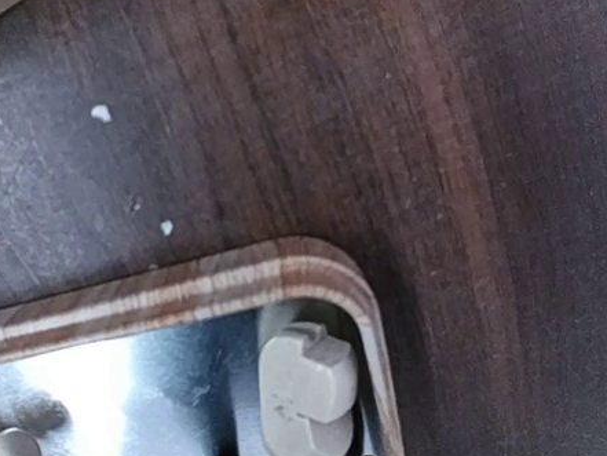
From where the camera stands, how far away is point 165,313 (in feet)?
0.219

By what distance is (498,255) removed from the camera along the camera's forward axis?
3.26 inches

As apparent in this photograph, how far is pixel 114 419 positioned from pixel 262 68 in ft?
0.239

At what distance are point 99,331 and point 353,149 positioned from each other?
0.050 m

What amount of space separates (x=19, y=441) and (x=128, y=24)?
0.080 metres

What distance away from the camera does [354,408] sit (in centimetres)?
8.6

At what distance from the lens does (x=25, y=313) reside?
73 millimetres

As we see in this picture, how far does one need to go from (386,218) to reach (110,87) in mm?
50

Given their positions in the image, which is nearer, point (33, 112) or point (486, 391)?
point (33, 112)

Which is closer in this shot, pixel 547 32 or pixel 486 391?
pixel 547 32

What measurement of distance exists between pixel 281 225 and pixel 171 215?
0.060ft

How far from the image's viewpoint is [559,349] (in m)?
0.092

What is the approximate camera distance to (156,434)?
0.087 metres

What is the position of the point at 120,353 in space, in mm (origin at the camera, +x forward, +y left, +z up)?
(80, 34, -23)

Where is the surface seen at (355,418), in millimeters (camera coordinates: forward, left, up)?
(87, -10, -37)

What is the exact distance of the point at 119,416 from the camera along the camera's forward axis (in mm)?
85

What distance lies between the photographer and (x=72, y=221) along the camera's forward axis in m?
0.073

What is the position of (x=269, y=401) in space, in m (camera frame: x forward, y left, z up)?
(0.076, 0.006, -0.029)

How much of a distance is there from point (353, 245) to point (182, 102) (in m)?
0.037

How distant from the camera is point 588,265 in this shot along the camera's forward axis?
0.086 metres

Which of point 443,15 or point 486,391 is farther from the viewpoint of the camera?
point 486,391
